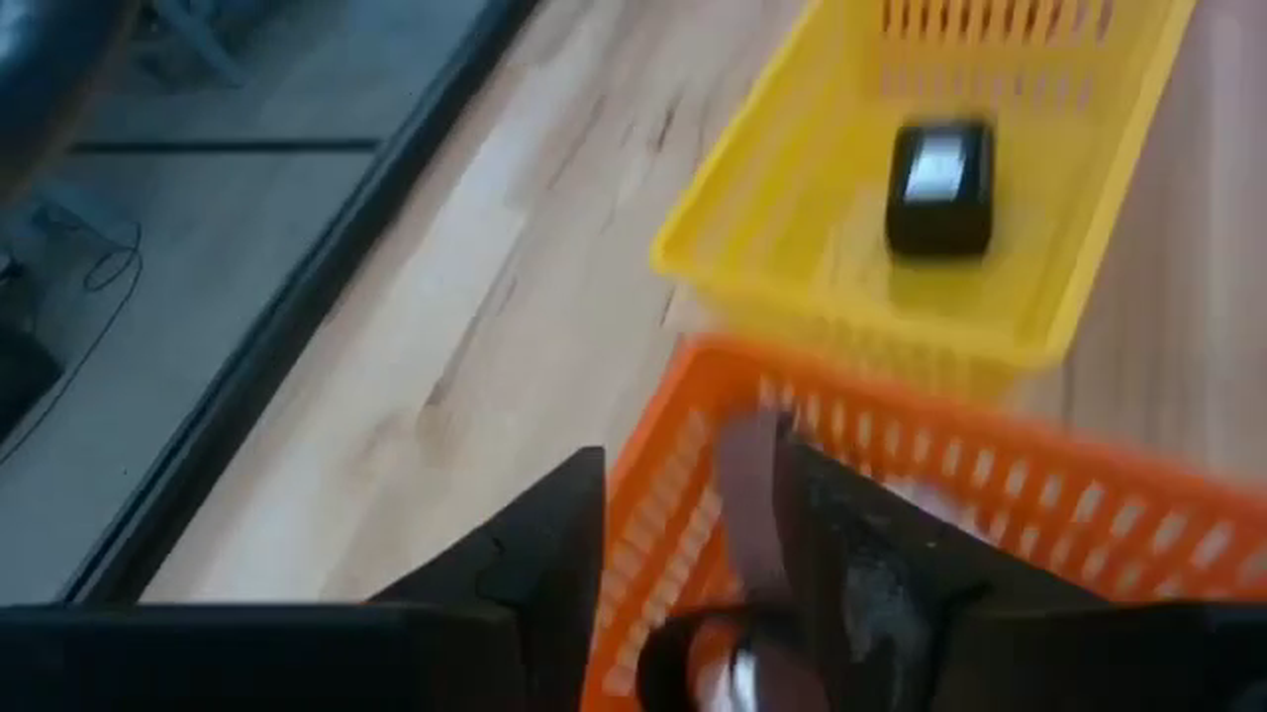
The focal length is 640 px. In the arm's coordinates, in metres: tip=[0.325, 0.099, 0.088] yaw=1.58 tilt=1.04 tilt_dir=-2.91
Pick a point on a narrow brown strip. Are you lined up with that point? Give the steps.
Narrow brown strip: pixel (753, 493)
Going straight down, the gripper lands at: (772, 588)
Error right in the image ≈ -0.001 m
Error up in the image ≈ 0.020 m
Image right, in the arm's axes = (cos(yaw), sin(yaw)) = (cos(1.58), sin(1.58)) = (-0.009, 1.000)
Image up, in the arm's axes = (-sin(yaw), cos(yaw)) = (-1.000, -0.009)
Move = error right · image right + error up · image up = -0.001 · (-0.009, 1.000) + 0.020 · (-1.000, -0.009) = (-0.020, -0.001) m
New position = tip + move = (0.325, 0.099) + (-0.020, -0.001) = (0.305, 0.098) m
Distance to move = √((-0.020)² + (-0.001)²) = 0.02002 m
Lined up (within 0.02 m)? 0.02002 ≥ 0.02, so no
